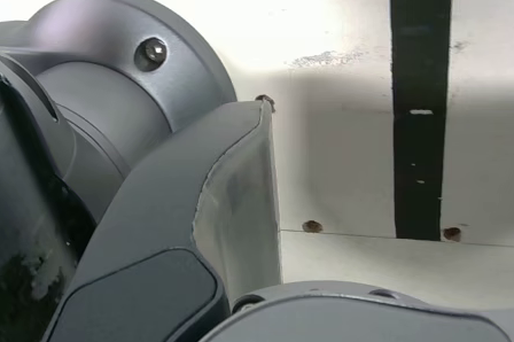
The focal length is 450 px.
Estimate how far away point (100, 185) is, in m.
0.138
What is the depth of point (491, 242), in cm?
19.9
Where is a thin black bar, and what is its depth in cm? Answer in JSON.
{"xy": [420, 10], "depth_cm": 15.3}
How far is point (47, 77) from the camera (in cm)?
16.1
